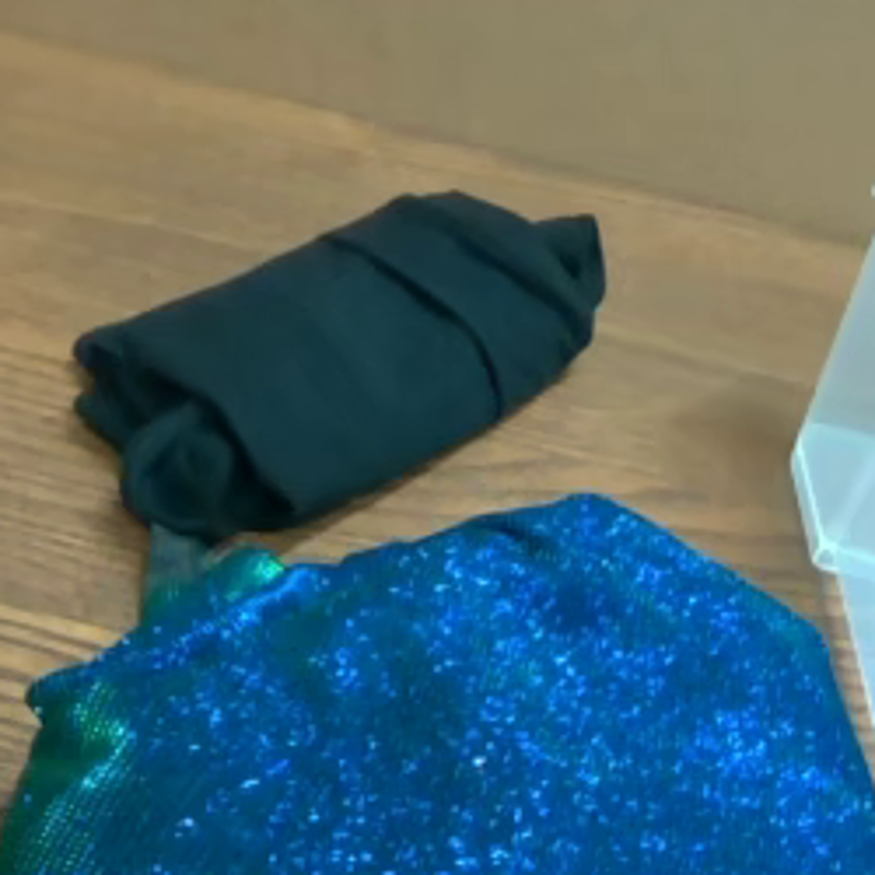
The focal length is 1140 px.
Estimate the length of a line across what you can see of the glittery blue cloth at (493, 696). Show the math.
Real span ≈ 17.8 cm
Edge pixels: (29, 696), (838, 696)
Span in the image = 838 - 29 = 809 px
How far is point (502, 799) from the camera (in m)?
0.199
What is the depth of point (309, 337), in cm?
35.9
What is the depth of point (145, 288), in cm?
43.6
